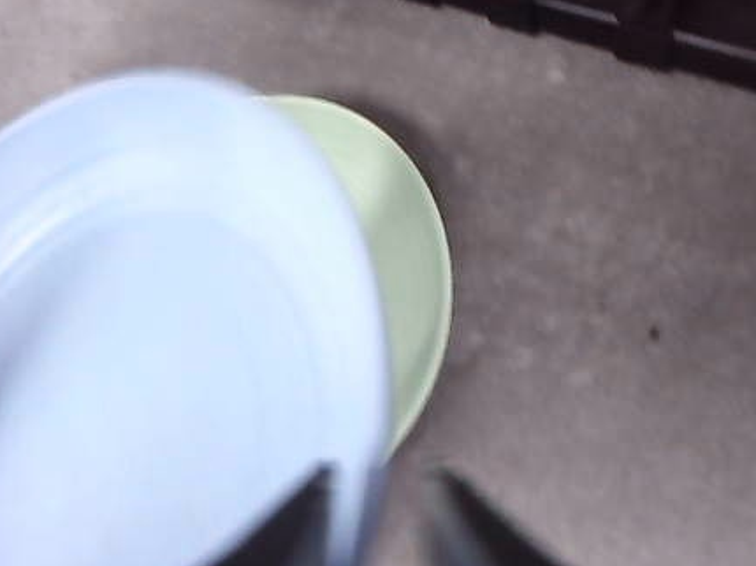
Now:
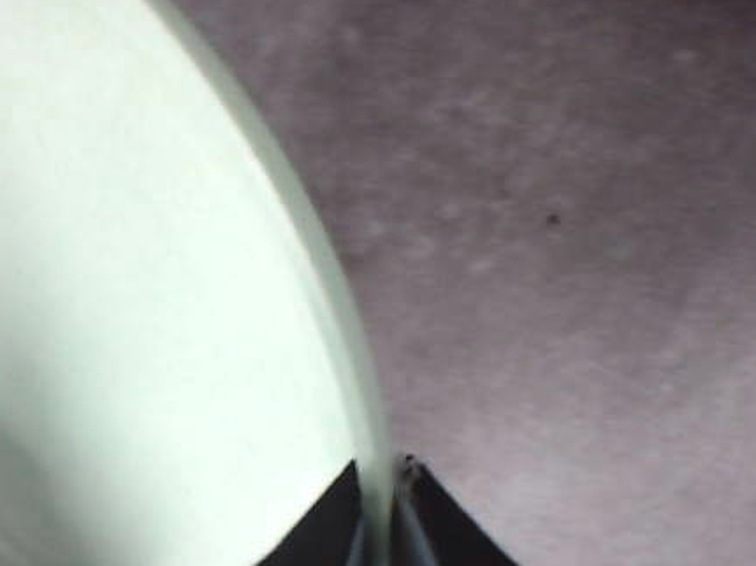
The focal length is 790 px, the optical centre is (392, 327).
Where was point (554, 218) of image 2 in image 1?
[654, 332]
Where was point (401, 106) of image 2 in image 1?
[506, 225]
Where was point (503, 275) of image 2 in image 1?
[602, 386]
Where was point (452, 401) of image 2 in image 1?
[546, 514]
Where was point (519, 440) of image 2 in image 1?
[617, 559]
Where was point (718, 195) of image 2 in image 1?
out of view
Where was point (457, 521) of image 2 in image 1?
on the gripper
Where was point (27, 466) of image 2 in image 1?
hidden
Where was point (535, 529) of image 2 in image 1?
out of view
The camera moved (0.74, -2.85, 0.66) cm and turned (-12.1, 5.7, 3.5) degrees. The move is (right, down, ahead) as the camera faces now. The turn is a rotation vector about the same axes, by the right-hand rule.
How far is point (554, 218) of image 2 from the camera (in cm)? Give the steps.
Match in image 1: (654, 332)
Lens distortion: small
Without the rotation = (654, 332) rotated by (12.1, -5.7, -3.5) degrees = (569, 151)
Shift in y = 151 - 218 = -67 px
Pixels from centre = 151 - 327 = -176 px
Depth = (focal length × move down - pixels from centre × move ahead) / shift = (790 × (-2.85) - (-176) × 0.66) / (-67) = (-2251.5 - (-116.16)) / (-67) = -2135.34 / (-67) = 31.9 cm
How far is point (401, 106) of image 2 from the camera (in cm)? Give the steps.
Match in image 1: (506, 225)
Lens distortion: small
Without the rotation = (506, 225) rotated by (12.1, -5.7, -3.5) degrees = (418, 45)
Shift in y = 45 - 106 = -61 px
Pixels from centre = 45 - 327 = -282 px
Depth = (focal length × move down - pixels from centre × move ahead) / shift = (790 × (-2.85) - (-282) × 0.66) / (-61) = (-2251.5 - (-186.12)) / (-61) = -2065.38 / (-61) = 33.9 cm
